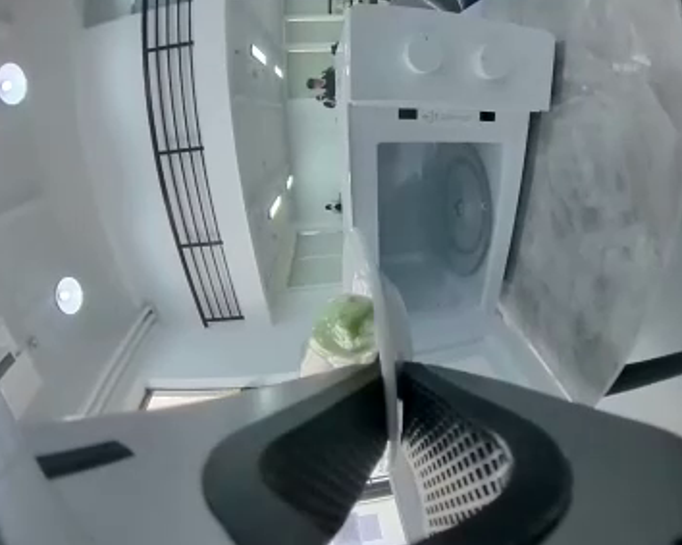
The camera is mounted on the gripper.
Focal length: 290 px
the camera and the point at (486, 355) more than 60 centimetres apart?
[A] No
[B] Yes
A

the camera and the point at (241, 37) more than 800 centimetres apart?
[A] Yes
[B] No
B

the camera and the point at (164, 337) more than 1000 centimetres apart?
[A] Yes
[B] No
B

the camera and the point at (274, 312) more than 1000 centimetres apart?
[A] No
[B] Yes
A

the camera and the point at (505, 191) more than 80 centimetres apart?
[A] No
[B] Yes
A

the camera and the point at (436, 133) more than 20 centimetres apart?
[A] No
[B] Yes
B

